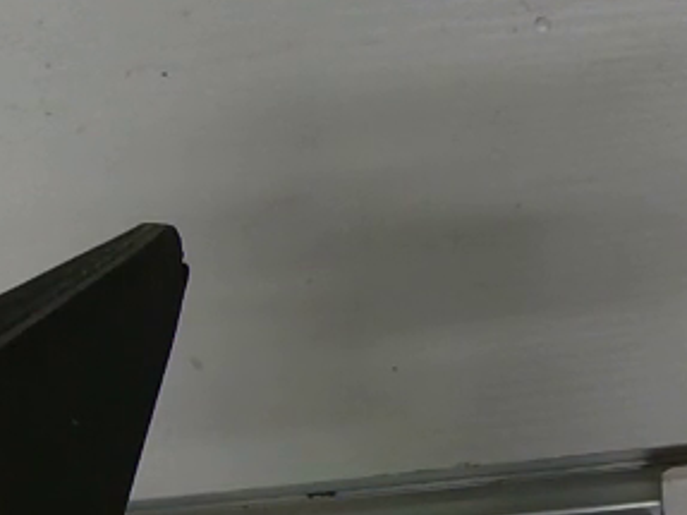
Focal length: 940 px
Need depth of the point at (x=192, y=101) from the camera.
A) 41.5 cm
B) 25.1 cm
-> B)
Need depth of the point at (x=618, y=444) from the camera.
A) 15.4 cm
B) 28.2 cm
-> B)
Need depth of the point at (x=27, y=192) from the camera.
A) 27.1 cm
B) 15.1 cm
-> A)
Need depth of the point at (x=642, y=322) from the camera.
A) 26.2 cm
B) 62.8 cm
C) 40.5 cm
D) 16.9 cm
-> A)
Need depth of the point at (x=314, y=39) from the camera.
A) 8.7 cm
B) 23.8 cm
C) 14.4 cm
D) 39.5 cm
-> B)
